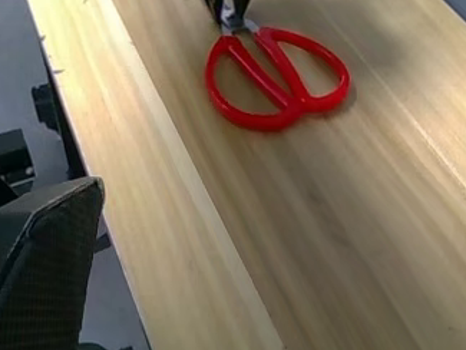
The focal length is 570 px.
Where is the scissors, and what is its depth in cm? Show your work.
Pixel: (293, 101)
Edges: (206, 63), (345, 100)
Size in pixels = √((345 - 206)² + (100 - 63)²) = 144 px
Actual size ≈ 8.8 cm
Depth = focal length · actual size / size in pixels = 570 · 8.8 / 144 = 34.8 cm
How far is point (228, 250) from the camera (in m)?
0.275
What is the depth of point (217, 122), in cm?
32.6
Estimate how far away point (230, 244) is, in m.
0.277
